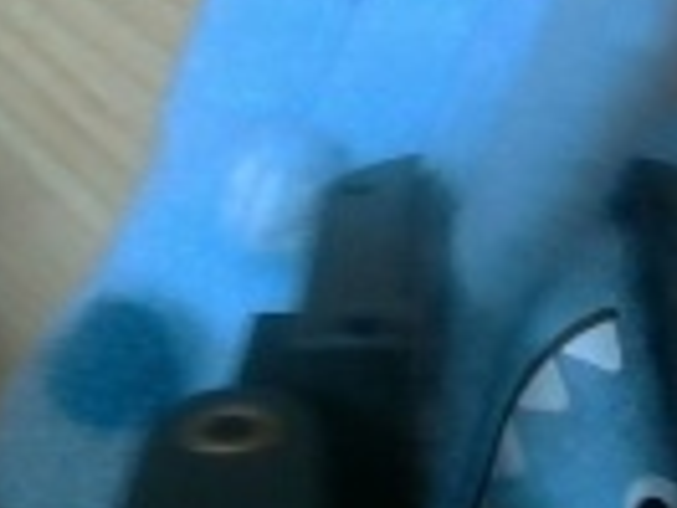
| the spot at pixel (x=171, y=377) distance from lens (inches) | 4 |
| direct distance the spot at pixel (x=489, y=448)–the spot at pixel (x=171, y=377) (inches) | 1 |
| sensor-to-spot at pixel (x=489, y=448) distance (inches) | 3 |
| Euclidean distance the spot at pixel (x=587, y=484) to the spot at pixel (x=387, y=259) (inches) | 1 |
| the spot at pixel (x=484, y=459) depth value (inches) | 3 |
